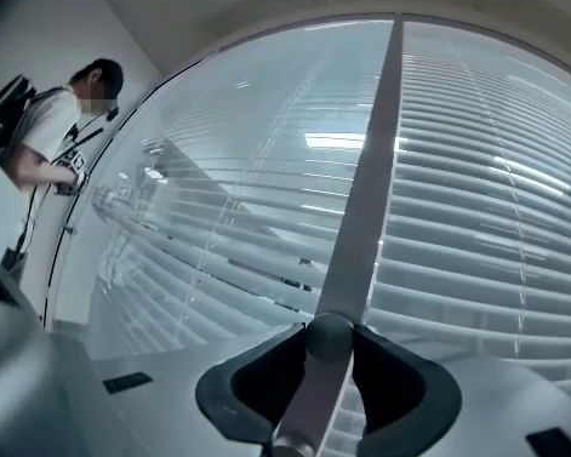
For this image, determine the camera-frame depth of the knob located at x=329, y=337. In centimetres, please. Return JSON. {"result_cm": 10.2}
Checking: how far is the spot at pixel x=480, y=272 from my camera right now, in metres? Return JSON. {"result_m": 0.090}
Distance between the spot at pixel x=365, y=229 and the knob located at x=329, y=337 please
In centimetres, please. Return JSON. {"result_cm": 8.0}
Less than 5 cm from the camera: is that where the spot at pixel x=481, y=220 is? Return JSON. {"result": false}
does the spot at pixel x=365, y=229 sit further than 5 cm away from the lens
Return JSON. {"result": true}
